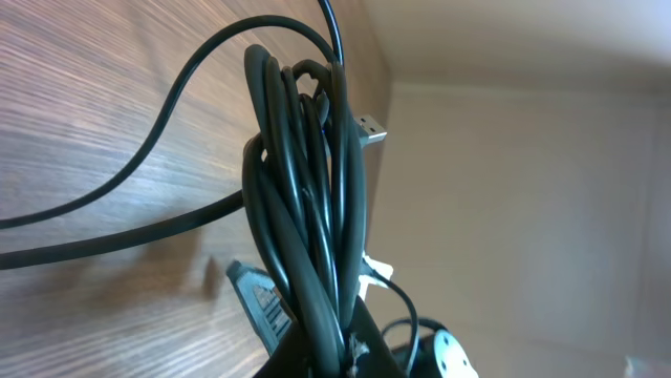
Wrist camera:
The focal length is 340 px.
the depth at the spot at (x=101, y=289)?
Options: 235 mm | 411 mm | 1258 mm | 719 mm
235 mm

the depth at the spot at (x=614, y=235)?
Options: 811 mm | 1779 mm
811 mm

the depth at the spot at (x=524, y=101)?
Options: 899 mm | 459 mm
899 mm

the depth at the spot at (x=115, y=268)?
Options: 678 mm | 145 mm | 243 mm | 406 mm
243 mm

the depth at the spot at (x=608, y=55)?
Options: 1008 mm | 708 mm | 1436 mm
708 mm

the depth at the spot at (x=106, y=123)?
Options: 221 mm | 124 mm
221 mm

